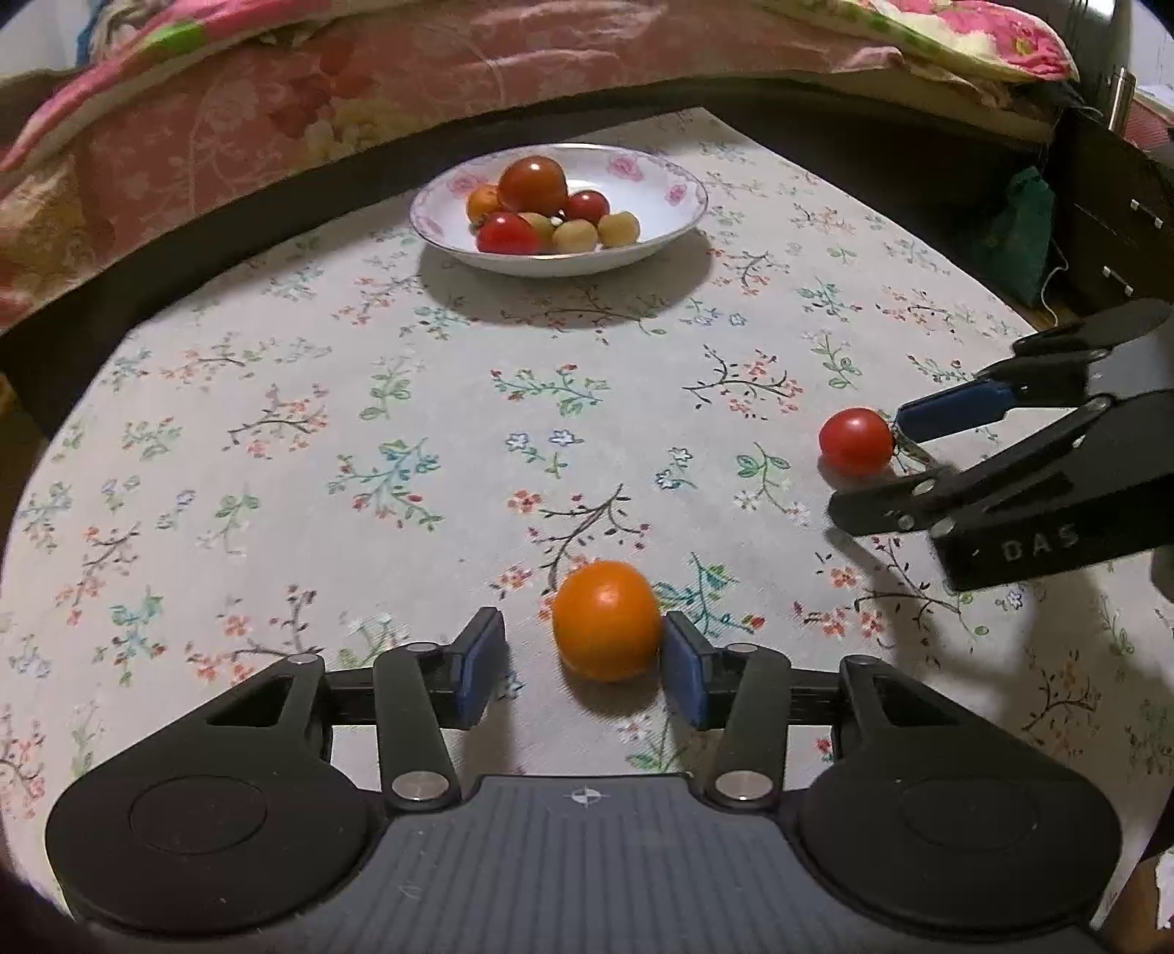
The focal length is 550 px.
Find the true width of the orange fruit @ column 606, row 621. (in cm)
3.1 centimetres.
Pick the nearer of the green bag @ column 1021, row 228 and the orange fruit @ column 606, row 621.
The orange fruit.
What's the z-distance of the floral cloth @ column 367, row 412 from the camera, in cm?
23.4 centimetres.
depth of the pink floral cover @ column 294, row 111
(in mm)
271 millimetres.
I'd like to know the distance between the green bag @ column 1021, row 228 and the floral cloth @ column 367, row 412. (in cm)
123.2 centimetres.
